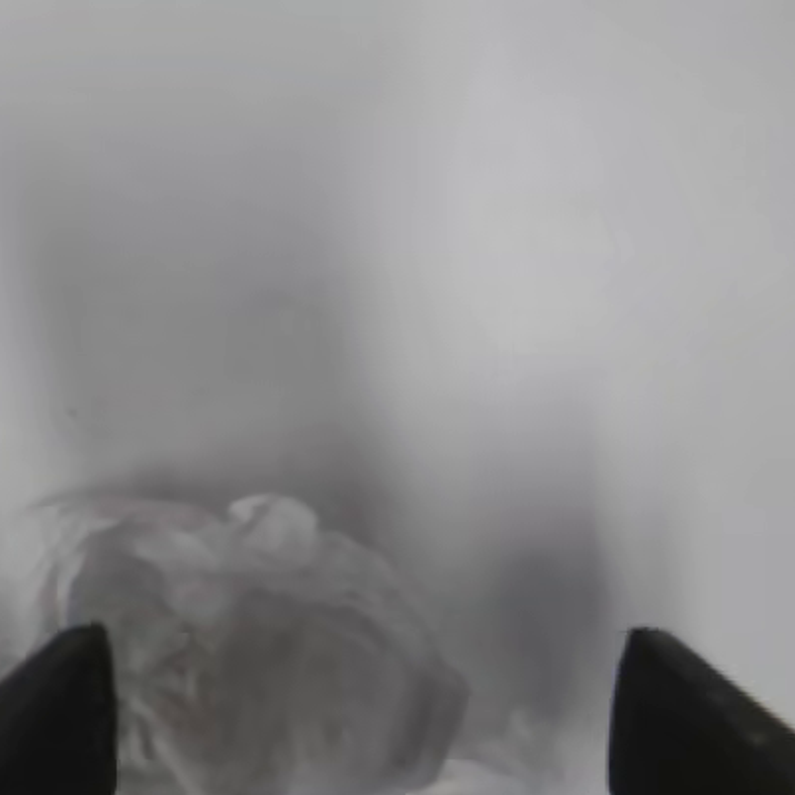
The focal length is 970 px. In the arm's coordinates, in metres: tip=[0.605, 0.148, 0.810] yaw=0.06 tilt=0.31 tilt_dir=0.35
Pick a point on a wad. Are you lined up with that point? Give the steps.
Wad: at (246, 675)
Going straight down, the gripper lands at: (304, 606)
Offset right in the picture ~ -0.009 m
Offset up in the picture ~ -0.010 m
Picture right, in the arm's axes = (cos(yaw), sin(yaw)) = (cos(0.06), sin(0.06)) = (0.998, 0.060)
Picture up, in the arm's axes = (-sin(yaw), cos(yaw)) = (-0.060, 0.998)
Move = offset right * picture right + offset up * picture up = -0.009 * (0.998, 0.060) + (-0.010) * (-0.060, 0.998) = (-0.008, -0.011) m
Target = tip + move = (0.605, 0.148) + (-0.008, -0.011) = (0.597, 0.137) m
Distance to move = sqrt((-0.008)**2 + (-0.011)**2) = 0.014 m
Lined up (within 0.02 m)? 0.014 < 0.02, so yes
